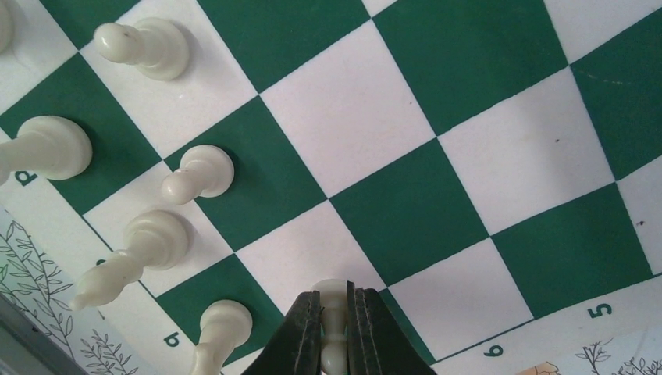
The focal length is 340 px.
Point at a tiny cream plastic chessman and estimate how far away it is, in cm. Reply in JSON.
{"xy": [226, 320], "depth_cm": 11.2}
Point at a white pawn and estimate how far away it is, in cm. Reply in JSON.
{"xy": [147, 46], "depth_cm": 8.0}
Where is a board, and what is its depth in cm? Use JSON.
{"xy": [435, 129], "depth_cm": 9.6}
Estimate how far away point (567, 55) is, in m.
0.087
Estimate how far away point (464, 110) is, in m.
0.094
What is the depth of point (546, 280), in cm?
10.9
